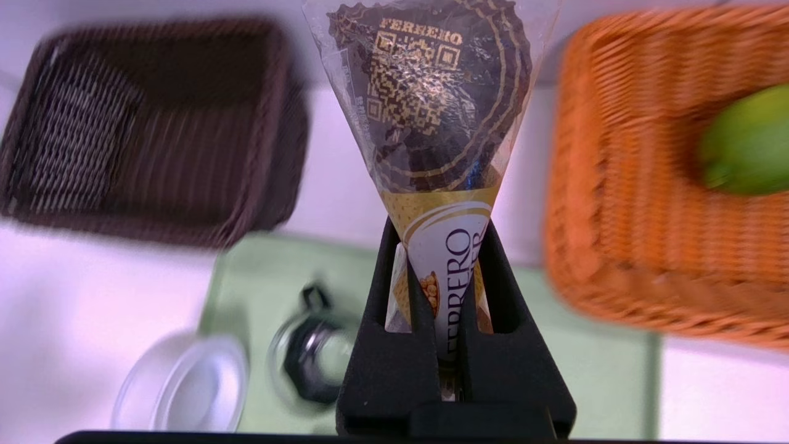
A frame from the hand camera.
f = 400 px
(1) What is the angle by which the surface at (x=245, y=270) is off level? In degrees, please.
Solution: 3
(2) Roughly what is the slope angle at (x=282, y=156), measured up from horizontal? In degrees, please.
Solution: 71
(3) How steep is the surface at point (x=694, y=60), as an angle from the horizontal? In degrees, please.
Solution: 78
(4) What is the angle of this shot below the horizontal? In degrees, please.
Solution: 67
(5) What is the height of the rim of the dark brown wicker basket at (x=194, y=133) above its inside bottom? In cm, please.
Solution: 9.9
